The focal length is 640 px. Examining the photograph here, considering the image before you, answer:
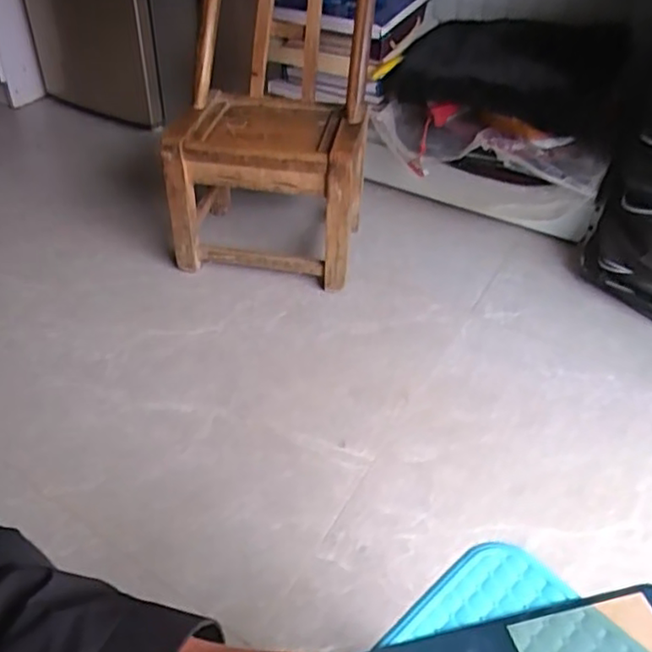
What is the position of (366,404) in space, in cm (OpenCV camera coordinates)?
(7.4, 14.3, 119.9)

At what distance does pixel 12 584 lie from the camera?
0.940 feet

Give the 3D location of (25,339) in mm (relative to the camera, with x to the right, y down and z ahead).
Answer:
(-623, 27, 1280)

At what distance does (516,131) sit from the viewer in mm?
1443

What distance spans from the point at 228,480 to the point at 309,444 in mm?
150

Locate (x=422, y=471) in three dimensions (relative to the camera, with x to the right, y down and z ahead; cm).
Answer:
(15.8, 24.0, 108.8)

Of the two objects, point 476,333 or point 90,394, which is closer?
point 90,394

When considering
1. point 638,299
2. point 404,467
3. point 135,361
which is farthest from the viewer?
point 638,299

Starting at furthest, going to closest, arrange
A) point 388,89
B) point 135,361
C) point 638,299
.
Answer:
point 388,89, point 638,299, point 135,361

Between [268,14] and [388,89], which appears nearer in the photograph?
[268,14]

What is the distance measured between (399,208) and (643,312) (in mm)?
603

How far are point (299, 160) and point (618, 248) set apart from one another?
2.249 ft

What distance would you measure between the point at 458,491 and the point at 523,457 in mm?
134

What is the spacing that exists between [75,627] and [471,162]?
4.422ft

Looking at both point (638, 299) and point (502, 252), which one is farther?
point (502, 252)

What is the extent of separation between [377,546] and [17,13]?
179.4 cm

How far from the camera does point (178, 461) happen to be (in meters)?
1.103

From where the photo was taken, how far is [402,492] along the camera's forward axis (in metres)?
1.054

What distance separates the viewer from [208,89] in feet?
4.290

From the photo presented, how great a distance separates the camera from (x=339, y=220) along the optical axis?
4.068 ft

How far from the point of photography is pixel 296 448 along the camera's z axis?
1.098m

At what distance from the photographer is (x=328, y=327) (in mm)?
1345

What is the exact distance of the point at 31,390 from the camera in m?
1.160
